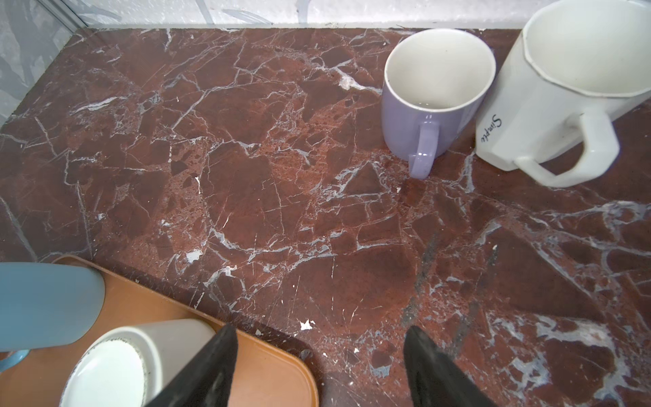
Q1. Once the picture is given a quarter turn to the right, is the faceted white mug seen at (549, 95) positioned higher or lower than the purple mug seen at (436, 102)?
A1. lower

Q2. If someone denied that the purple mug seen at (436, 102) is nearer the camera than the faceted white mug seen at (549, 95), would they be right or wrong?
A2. right

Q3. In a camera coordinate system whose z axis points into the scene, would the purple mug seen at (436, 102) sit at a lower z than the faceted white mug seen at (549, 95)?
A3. no

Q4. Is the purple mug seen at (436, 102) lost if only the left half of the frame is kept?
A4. yes

